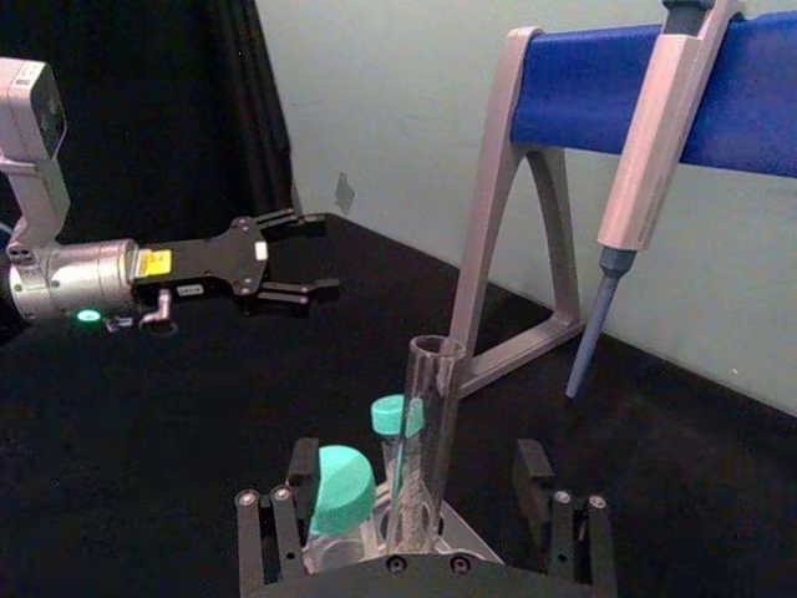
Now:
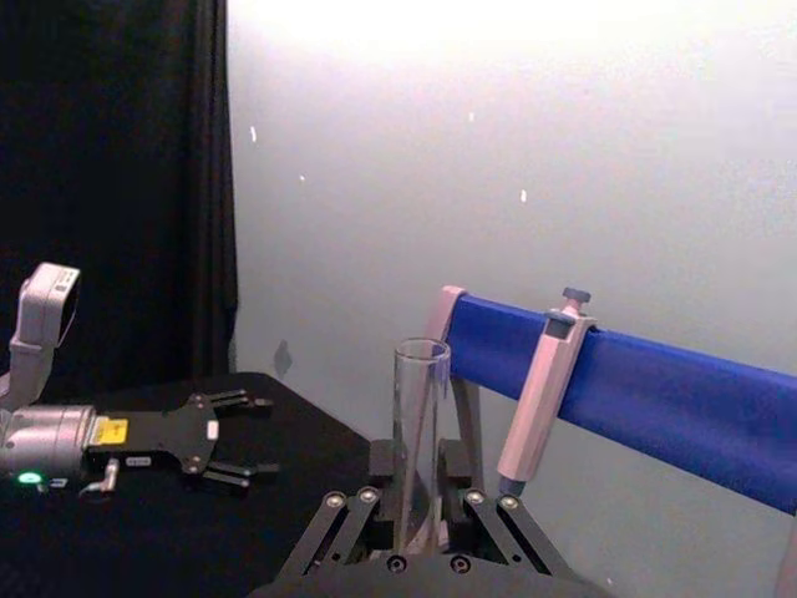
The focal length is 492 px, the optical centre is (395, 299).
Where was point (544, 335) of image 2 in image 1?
[663, 36]
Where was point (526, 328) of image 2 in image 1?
[631, 49]
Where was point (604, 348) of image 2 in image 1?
[756, 42]
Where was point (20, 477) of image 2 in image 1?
[79, 316]
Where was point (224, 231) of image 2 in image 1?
[258, 61]
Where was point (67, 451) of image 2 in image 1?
[114, 285]
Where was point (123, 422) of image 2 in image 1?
[167, 253]
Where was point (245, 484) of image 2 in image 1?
[304, 300]
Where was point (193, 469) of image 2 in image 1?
[245, 290]
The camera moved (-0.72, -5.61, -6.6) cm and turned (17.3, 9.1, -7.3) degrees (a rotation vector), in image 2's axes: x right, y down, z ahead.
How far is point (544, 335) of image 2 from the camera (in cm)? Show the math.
In image 1: (663, 36)
Lens distortion: small
Corrected for the turn = (663, 36) rotated by (-17.3, -9.1, 7.3) degrees = (567, 241)
Disparity in y = 241 - 335 = -94 px
Pixels from centre = 241 - 299 = -58 px
Depth = (focal length × move down - pixels from centre × move ahead) / disparity = (492 × (-5.61) - (-58) × (-6.6)) / (-94) = (-2760.12 - 382.8) / (-94) = -3142.92 / (-94) = 33.4 cm
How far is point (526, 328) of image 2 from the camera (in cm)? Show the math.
In image 1: (631, 49)
Lens distortion: small
Corrected for the turn = (631, 49) rotated by (-17.3, -9.1, 7.3) degrees = (542, 246)
Disparity in y = 246 - 328 = -82 px
Pixels from centre = 246 - 299 = -53 px
Depth = (focal length × move down - pixels from centre × move ahead) / disparity = (492 × (-5.61) - (-53) × (-6.6)) / (-82) = (-2760.12 - 349.8) / (-82) = -3109.92 / (-82) = 37.9 cm
